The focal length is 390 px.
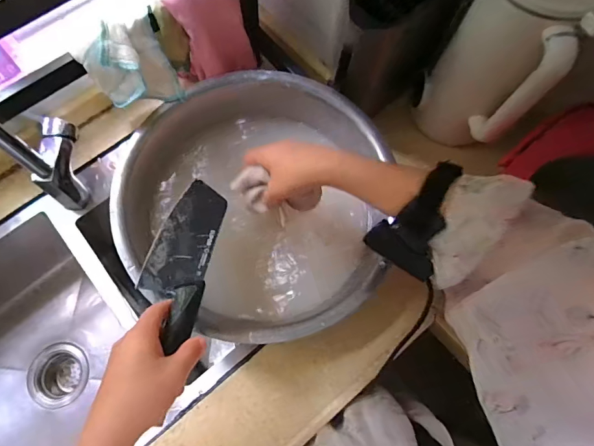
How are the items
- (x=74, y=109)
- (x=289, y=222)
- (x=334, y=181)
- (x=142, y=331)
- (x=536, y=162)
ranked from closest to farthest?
(x=142, y=331) → (x=334, y=181) → (x=289, y=222) → (x=74, y=109) → (x=536, y=162)

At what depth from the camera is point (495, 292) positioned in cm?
33.3

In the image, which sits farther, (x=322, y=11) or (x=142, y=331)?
(x=322, y=11)

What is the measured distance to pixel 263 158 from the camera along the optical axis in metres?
0.457

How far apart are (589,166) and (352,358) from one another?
1.359 ft

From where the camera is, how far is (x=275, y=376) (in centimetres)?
54.0

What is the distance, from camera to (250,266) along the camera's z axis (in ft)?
1.885

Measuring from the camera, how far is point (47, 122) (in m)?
0.524

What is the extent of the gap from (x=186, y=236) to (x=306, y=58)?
385 millimetres

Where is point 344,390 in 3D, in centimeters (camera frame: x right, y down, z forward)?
(6.1, 22.4, 54.2)

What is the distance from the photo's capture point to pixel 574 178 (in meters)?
0.607

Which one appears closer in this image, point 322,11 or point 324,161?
point 324,161

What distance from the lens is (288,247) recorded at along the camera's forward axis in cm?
54.2

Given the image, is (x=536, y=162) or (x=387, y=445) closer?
(x=387, y=445)

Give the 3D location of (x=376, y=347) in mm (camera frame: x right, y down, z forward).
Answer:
(106, 171, 563)

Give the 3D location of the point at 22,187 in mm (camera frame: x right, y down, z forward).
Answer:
(-438, -58, 581)

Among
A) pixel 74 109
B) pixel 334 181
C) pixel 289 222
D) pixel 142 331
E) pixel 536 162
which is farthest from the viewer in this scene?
pixel 536 162

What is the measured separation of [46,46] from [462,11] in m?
0.578

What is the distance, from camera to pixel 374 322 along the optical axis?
568 millimetres

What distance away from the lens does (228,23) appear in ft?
1.796

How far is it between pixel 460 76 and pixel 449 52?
3.7 cm

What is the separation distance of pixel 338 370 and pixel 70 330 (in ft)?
1.710

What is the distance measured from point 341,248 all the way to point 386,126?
23.9cm
